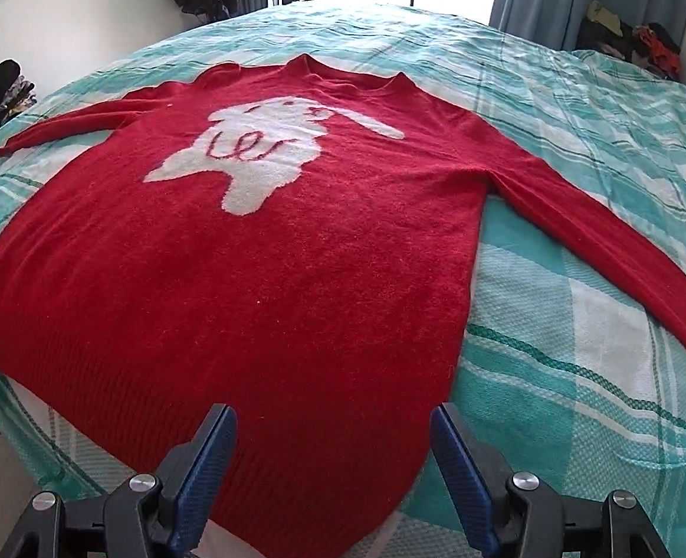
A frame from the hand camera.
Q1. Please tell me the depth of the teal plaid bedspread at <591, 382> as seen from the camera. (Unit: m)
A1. Looking through the camera, the teal plaid bedspread at <591, 382> is about 0.16 meters away.

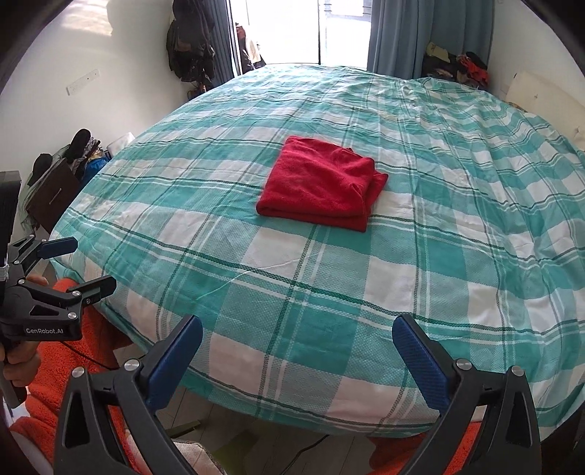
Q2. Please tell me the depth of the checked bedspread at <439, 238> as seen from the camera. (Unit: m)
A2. Looking through the camera, the checked bedspread at <439, 238> is about 0.33 meters away.

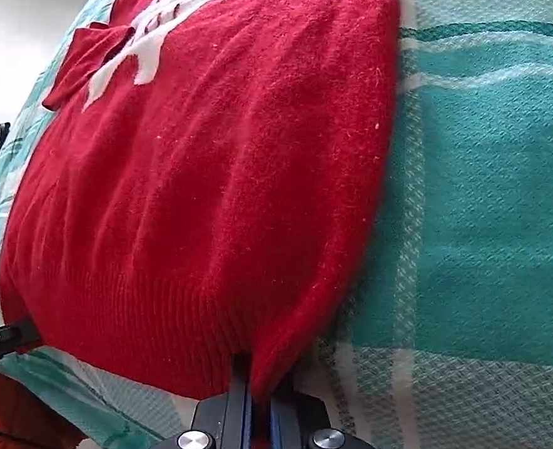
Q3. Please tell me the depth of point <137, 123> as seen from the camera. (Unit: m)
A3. Looking through the camera, point <137, 123> is about 0.18 meters away.

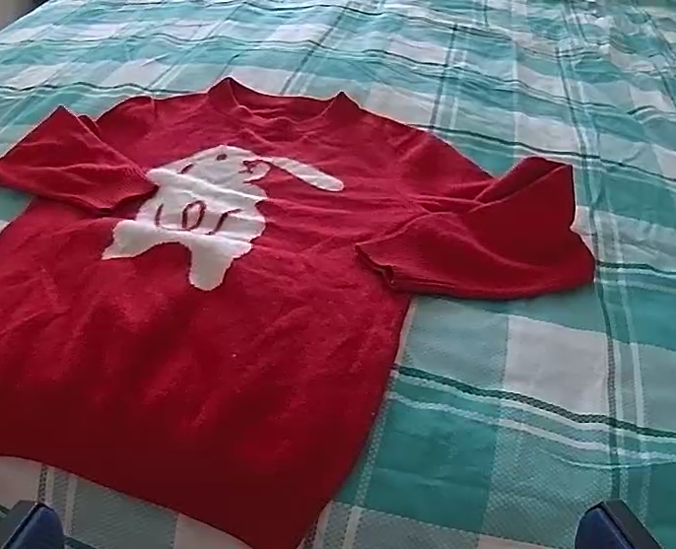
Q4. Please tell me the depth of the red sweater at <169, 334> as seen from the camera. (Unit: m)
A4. Looking through the camera, the red sweater at <169, 334> is about 0.38 meters away.

